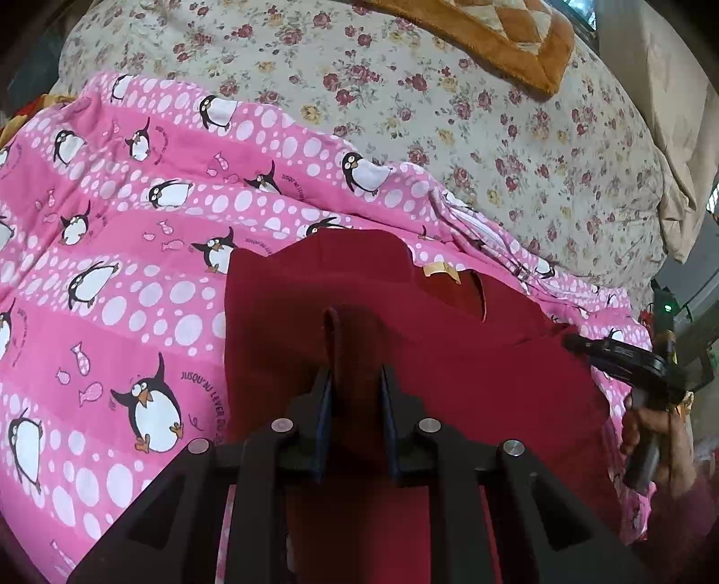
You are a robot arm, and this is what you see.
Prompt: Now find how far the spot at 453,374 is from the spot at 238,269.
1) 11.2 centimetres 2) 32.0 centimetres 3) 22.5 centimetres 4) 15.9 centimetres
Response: 4)

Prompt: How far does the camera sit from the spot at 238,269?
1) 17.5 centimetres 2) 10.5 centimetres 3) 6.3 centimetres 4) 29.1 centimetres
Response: 1)

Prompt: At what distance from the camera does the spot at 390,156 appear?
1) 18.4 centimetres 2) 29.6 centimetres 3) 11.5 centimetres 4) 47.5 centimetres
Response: 2)

